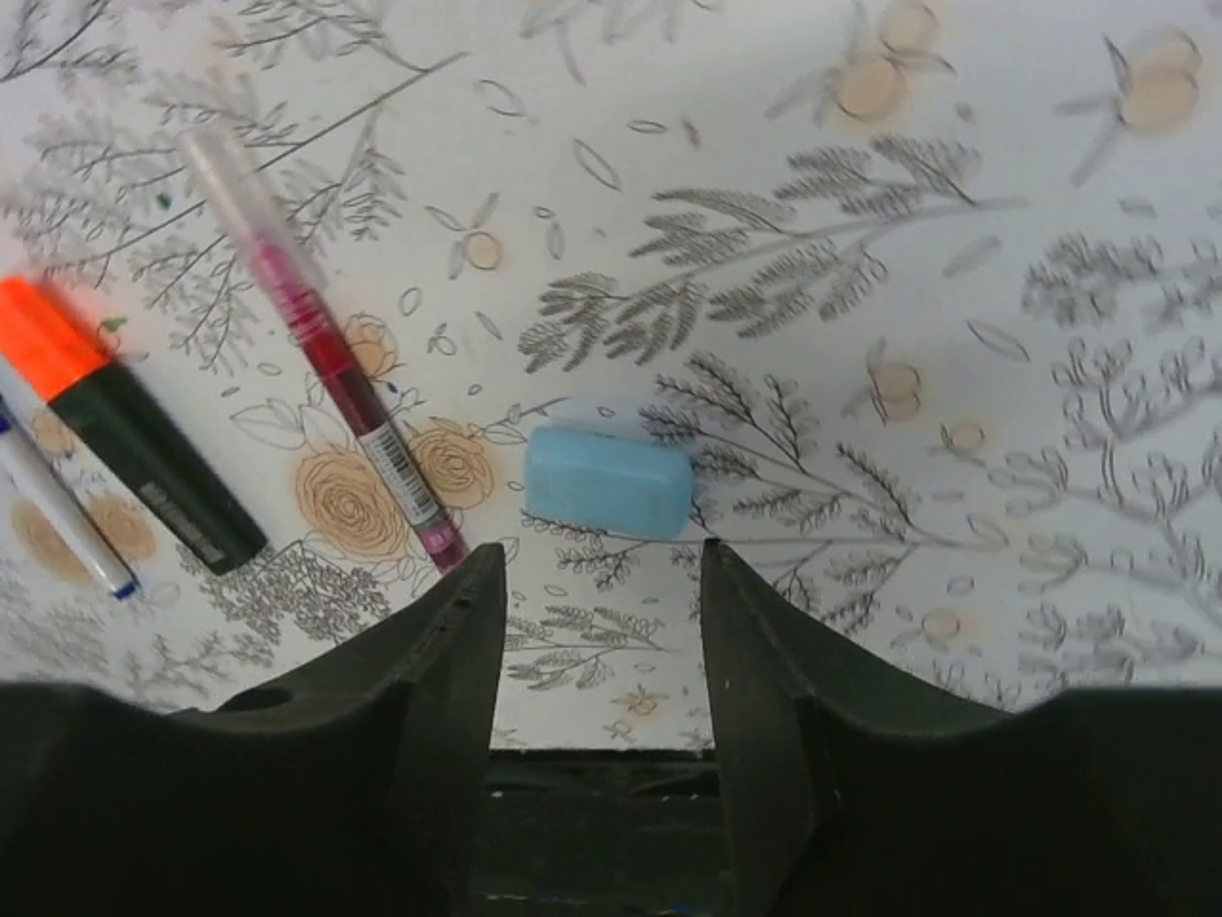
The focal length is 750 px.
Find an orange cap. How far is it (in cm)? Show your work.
Position in the image: (48, 348)
Endpoints: (11, 364), (64, 311)
Size in pixels = sqrt((64 - 11)^2 + (364 - 311)^2) = 75 px
Real size: about 2.3 cm
Depth = focal length * real size / size in pixels = 750 * 2.3 / 75 = 23.0 cm
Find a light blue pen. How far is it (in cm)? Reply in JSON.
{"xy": [23, 463], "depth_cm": 26.1}
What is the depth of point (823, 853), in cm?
6.6
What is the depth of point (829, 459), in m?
0.178
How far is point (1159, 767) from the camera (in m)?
0.032
